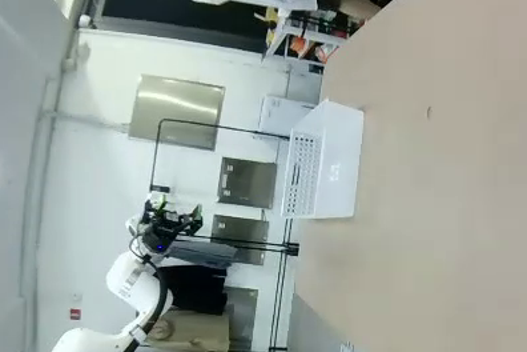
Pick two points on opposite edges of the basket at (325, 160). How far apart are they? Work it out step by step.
Real span ≈ 19.9 cm
Edges: (316, 217), (329, 102)
Apparent span = √((329 - 316)² + (217 - 102)²) = 116 px
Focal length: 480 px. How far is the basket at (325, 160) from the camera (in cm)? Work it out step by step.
Distance from the camera = focal length × real span / apparent span = 480 × 19.9 / 116 = 82.3 cm
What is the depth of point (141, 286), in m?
1.129
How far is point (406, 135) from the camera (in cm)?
66.8
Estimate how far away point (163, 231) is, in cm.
111.6
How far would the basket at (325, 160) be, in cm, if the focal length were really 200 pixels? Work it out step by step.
Distance from the camera = focal length × real span / apparent span = 200 × 19.9 / 116 = 34.3 cm
